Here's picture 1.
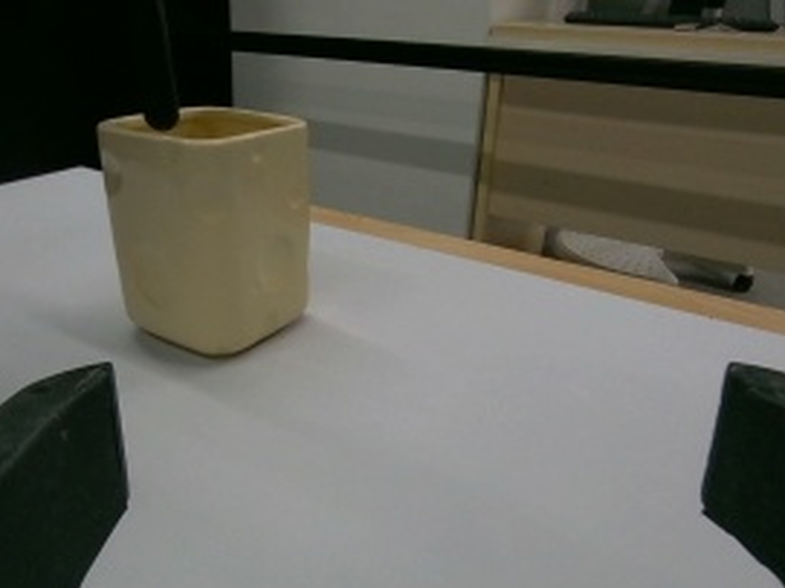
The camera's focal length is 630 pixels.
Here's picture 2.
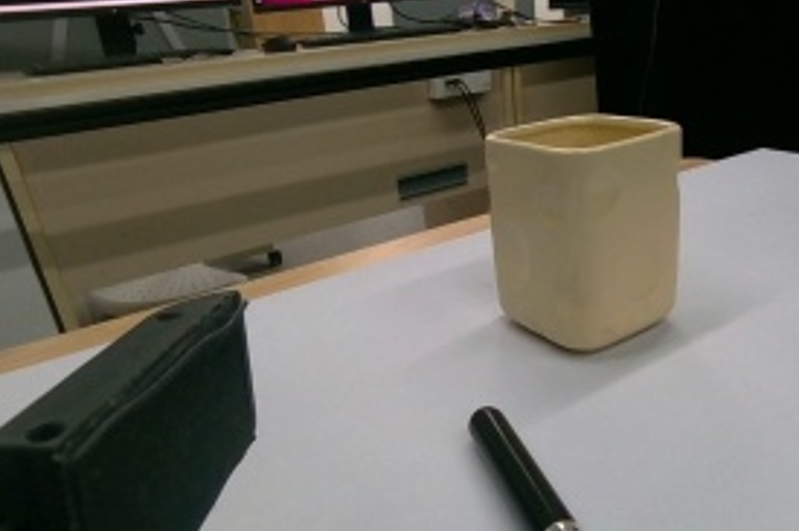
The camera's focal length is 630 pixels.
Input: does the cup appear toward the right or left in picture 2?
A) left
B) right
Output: B
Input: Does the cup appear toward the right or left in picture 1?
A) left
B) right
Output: A
